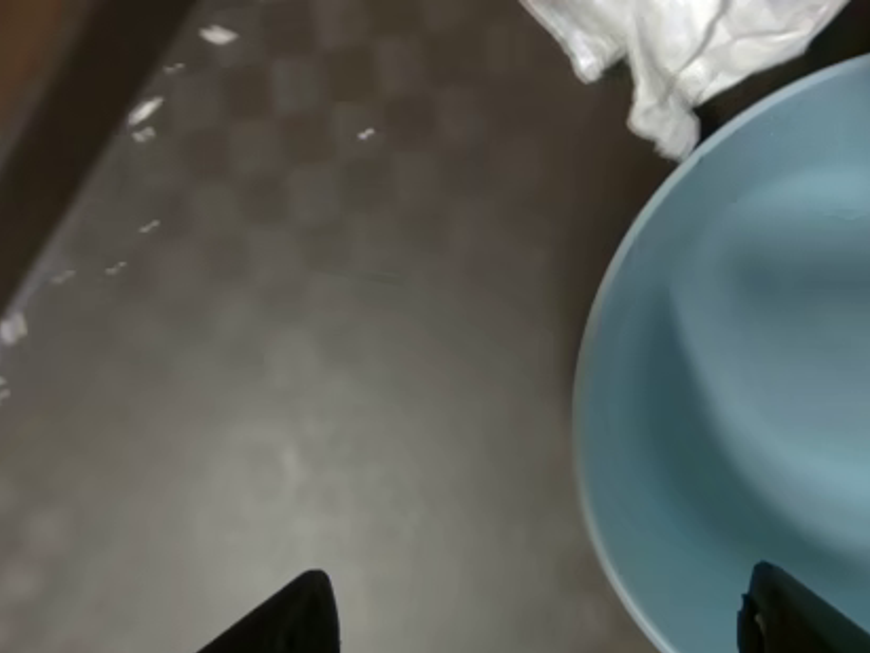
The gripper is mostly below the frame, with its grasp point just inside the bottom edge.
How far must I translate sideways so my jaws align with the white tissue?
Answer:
Approximately 3.5cm right.
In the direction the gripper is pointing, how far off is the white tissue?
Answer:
Roughly 8.7cm.
